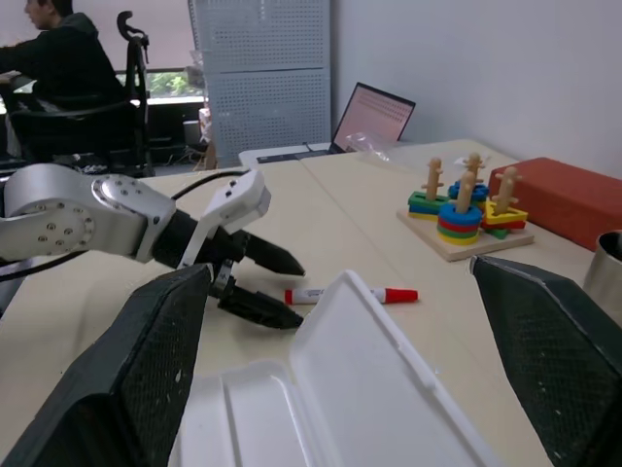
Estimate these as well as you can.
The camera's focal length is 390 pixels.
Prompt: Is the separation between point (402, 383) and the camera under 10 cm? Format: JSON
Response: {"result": false}

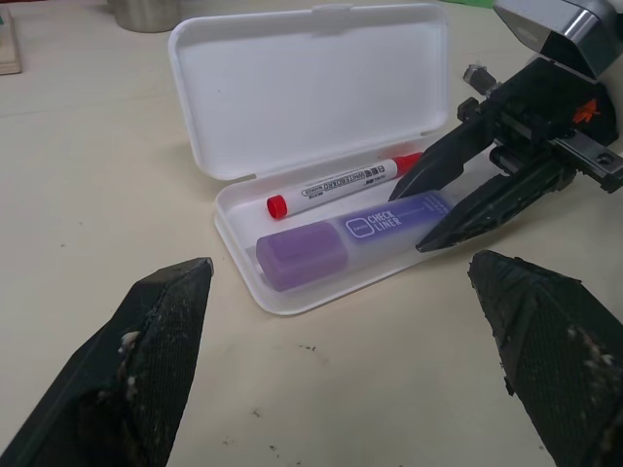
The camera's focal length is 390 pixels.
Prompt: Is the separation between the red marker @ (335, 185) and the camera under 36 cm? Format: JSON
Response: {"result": true}

